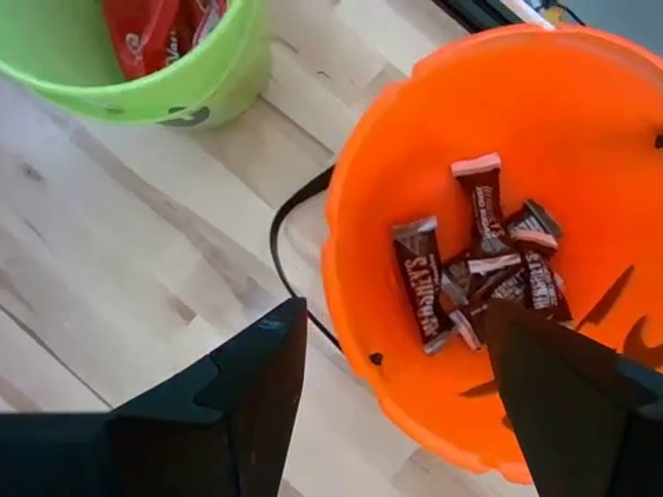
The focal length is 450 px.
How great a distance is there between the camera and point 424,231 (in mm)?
293

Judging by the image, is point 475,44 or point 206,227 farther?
point 206,227

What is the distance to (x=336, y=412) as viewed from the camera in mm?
307

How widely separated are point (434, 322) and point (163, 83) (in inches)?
7.81

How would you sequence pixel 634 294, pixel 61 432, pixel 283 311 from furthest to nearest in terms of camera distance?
pixel 634 294 > pixel 283 311 > pixel 61 432

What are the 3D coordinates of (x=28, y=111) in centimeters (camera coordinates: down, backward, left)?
(-9.7, -33.2, 21.3)

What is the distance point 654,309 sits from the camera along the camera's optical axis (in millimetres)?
211

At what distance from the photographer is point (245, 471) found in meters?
0.066

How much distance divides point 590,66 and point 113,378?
33.8 centimetres

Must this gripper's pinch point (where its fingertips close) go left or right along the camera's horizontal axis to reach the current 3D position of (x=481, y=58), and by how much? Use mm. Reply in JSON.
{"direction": "right", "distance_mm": 43}

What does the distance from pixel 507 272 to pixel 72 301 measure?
0.296 metres

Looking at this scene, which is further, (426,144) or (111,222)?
(111,222)

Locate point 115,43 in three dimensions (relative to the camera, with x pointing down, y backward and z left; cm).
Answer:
(-13.3, -30.0, 13.9)

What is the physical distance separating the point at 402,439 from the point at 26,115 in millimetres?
347

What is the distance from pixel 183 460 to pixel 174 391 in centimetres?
1.9

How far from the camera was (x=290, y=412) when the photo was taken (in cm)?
9.0

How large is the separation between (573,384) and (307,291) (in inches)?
9.82

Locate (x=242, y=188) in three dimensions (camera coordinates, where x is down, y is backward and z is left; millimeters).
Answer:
(-42, -317, 61)

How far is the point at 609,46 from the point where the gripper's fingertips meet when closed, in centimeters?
14.9

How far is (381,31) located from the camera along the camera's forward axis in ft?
1.027

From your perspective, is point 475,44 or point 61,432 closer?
point 61,432

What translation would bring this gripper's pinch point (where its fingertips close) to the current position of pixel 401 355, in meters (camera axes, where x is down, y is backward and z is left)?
(0.041, -0.137, -0.020)

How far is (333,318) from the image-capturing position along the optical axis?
0.173 metres

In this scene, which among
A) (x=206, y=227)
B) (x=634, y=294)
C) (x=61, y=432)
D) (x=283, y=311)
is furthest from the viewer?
(x=206, y=227)

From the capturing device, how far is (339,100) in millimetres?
314

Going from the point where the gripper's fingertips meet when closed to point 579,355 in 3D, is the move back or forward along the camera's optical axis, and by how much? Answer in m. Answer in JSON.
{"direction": "back", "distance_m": 0.036}

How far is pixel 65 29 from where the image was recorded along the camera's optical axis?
0.277 metres
